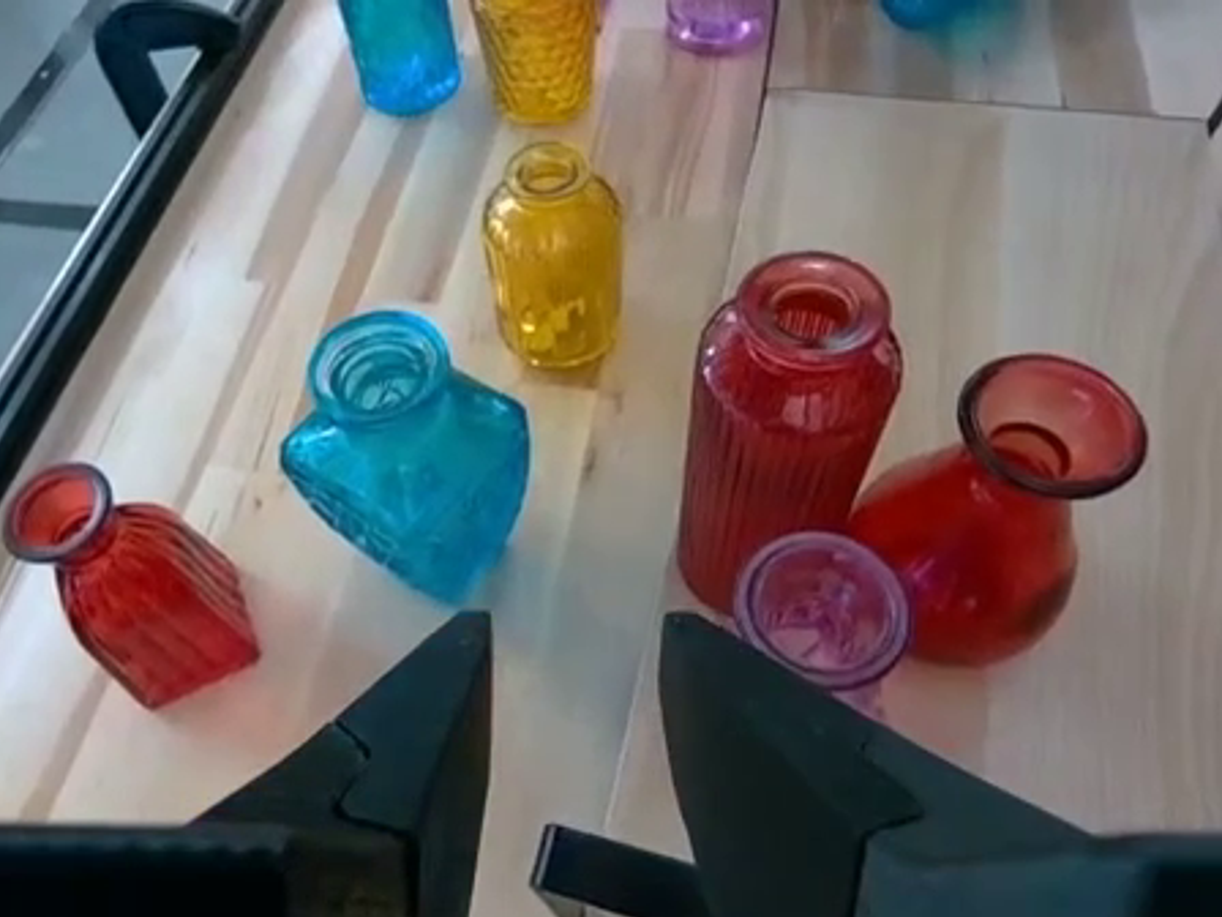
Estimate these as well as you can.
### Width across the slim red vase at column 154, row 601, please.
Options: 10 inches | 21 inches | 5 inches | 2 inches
2 inches

